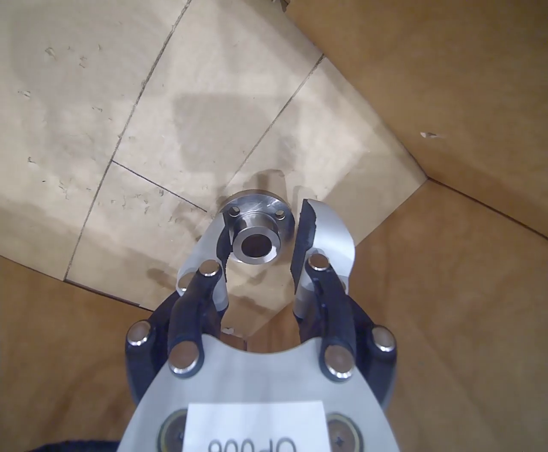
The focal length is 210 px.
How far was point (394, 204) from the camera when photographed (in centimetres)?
14.7

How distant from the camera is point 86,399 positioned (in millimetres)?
114

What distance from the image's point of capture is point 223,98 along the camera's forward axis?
10.2 centimetres

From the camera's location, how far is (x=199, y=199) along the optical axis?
0.128 m

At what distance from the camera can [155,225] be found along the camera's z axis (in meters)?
0.135

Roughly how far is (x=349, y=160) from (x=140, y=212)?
136mm

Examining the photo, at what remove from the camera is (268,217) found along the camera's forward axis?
0.416 feet

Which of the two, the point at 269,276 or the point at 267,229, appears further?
the point at 269,276

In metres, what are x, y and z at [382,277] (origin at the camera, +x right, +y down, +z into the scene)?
(0.078, 0.038, 0.130)

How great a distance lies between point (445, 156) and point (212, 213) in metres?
0.134

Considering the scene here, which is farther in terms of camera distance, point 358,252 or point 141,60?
point 358,252

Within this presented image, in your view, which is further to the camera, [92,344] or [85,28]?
[92,344]

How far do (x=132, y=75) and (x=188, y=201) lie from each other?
0.226 ft

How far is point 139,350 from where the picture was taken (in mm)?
64

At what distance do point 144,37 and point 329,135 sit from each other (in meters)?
0.102

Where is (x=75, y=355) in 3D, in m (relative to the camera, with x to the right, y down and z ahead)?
(-0.123, 0.090, 0.128)

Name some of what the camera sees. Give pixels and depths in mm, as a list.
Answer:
- small metal flange (255, 245): 126 mm

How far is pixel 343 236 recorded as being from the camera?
9.4cm
